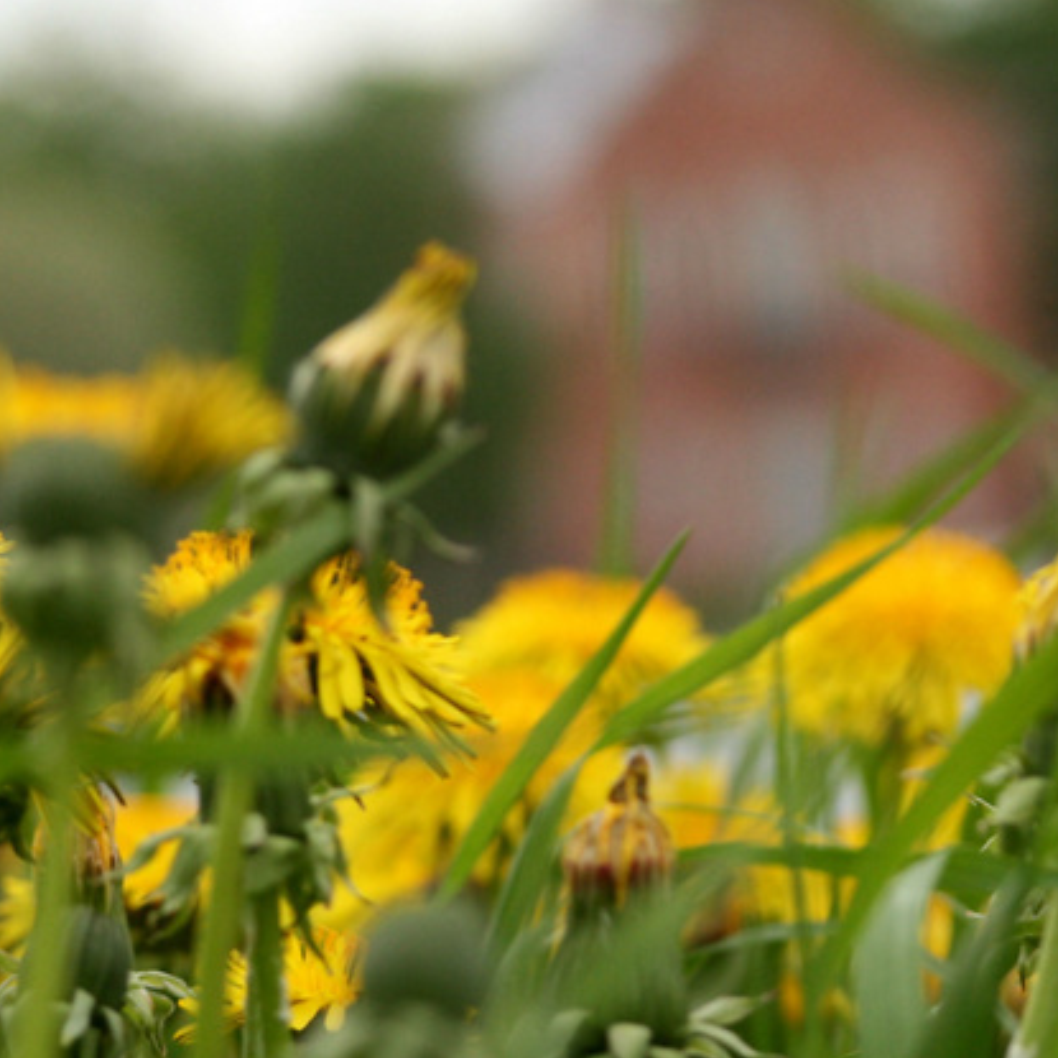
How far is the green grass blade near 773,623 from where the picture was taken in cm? 38.1 centimetres
